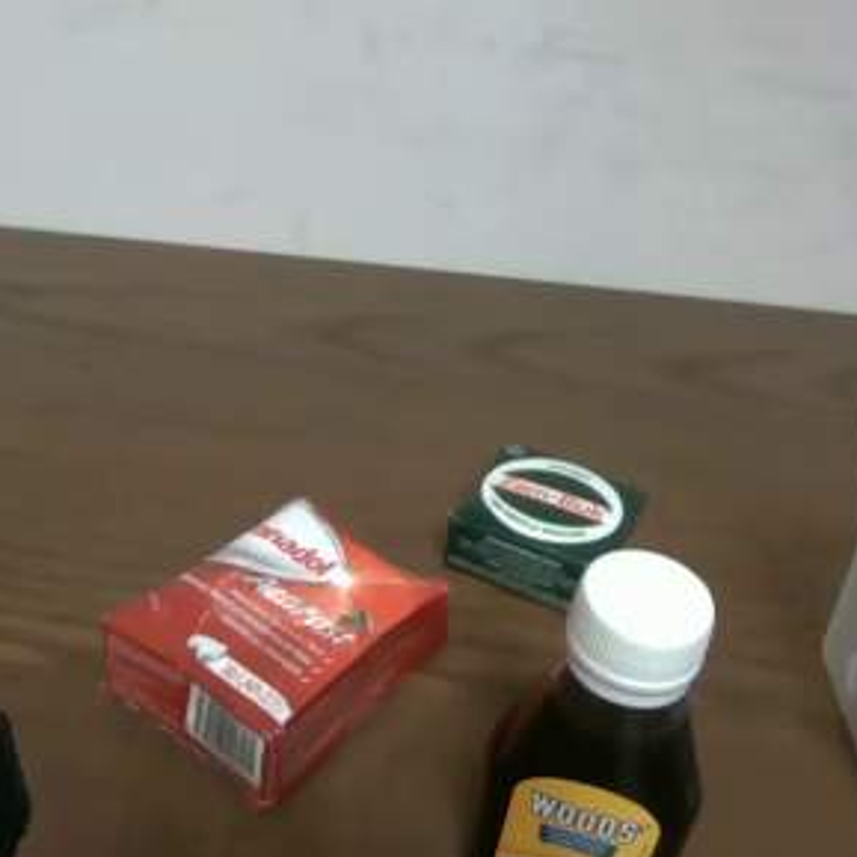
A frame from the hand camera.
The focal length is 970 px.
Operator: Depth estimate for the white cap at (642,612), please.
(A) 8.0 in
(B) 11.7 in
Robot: A
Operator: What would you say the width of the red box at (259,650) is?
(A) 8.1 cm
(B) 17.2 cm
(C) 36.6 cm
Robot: A
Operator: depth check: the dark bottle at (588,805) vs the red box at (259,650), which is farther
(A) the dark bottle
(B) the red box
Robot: B
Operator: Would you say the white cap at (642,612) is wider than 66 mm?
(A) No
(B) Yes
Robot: A
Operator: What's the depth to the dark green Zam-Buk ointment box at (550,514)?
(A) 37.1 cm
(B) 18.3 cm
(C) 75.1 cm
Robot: A
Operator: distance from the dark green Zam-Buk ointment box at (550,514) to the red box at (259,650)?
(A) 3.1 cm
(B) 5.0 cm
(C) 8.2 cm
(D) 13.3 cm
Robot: D
